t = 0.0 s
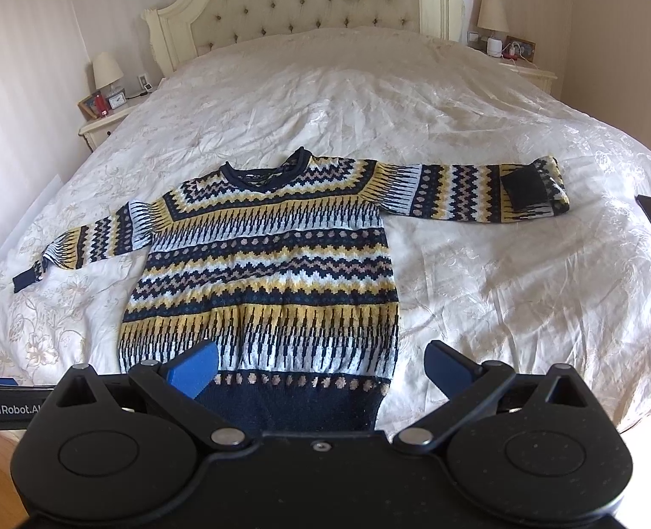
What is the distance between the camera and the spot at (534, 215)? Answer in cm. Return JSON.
{"estimate_cm": 39.1}
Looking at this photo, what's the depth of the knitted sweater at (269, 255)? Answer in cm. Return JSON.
{"estimate_cm": 44.7}
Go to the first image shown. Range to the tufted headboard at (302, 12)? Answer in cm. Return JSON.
{"estimate_cm": 131.1}
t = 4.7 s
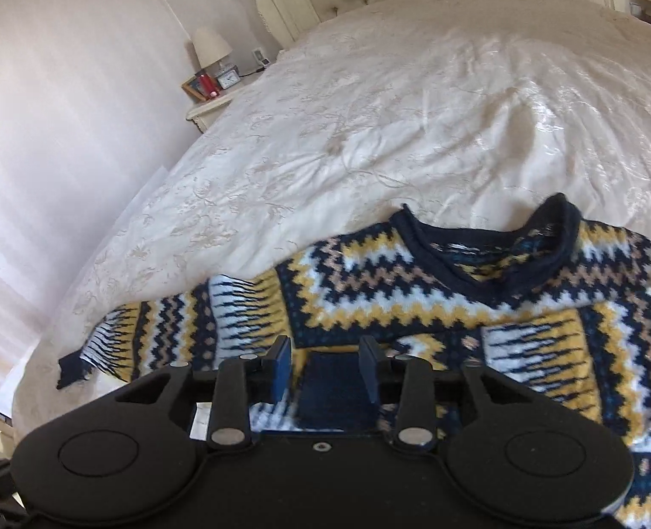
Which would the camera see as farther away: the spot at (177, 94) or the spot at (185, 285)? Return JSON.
{"estimate": "spot at (177, 94)"}
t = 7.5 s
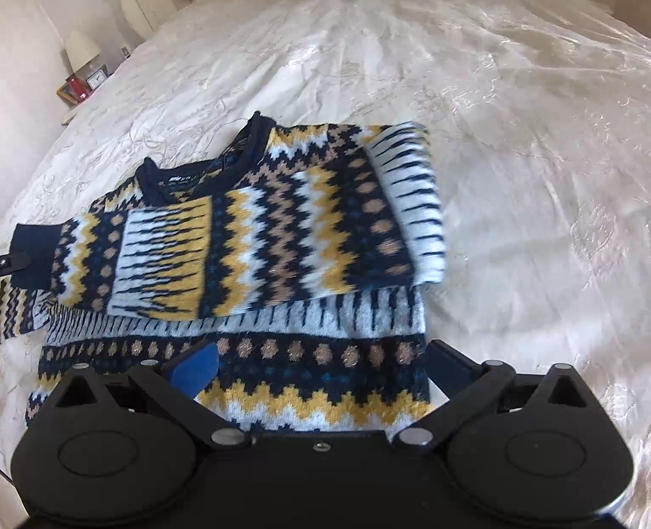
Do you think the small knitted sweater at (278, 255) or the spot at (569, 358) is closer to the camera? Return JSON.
{"estimate": "spot at (569, 358)"}
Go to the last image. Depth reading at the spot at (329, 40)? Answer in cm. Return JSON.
{"estimate_cm": 44.5}
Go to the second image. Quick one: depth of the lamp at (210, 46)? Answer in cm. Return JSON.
{"estimate_cm": 124.4}
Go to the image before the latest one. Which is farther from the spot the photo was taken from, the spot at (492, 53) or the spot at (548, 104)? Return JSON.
{"estimate": "spot at (492, 53)"}
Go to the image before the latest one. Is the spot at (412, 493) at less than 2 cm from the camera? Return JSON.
{"estimate": false}
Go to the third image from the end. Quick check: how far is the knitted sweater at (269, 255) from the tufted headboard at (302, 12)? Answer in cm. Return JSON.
{"estimate_cm": 161.4}
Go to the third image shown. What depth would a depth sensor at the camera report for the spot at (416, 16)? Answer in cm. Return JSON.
{"estimate_cm": 44.7}
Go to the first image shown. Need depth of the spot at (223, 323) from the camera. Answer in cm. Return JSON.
{"estimate_cm": 37.2}
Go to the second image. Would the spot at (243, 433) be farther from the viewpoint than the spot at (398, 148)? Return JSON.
{"estimate": false}
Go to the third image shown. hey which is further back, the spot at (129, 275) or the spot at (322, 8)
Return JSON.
{"estimate": "spot at (322, 8)"}
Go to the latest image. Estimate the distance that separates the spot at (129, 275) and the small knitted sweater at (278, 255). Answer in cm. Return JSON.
{"estimate_cm": 14.3}
